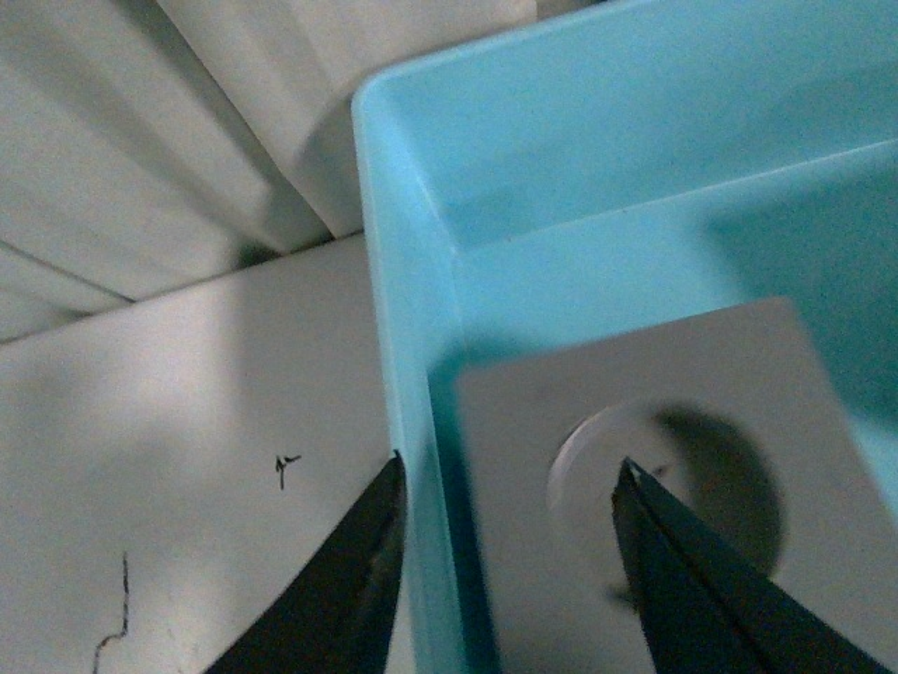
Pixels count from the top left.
Q1. I need the distance from the fingertips to the cube at [702, 423]. Answer in cm. Number only.
A1. 6.7

